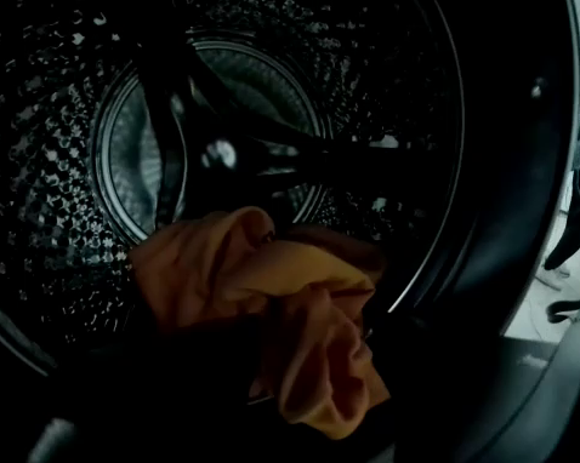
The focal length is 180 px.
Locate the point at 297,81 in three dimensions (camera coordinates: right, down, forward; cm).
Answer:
(0.6, -33.6, 34.2)

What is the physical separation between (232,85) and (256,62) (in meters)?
0.07

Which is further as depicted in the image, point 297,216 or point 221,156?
point 297,216

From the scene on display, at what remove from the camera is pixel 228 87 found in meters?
0.32

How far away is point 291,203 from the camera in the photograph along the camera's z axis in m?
0.47

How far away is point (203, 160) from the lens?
370 millimetres

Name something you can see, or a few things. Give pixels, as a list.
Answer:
- drum [46, 164]

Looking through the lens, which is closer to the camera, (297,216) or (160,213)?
(160,213)

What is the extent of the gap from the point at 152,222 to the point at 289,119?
373mm

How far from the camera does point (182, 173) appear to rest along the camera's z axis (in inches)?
12.99

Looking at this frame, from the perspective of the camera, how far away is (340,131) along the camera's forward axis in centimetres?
36.3

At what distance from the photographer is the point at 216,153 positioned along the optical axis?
37.7cm

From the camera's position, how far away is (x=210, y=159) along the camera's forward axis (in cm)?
37.7

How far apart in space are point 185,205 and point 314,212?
316 mm

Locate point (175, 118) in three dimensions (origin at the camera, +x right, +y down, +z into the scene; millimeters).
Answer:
(-219, -205, 286)

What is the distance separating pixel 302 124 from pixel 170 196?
329 mm

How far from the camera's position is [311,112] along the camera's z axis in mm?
385
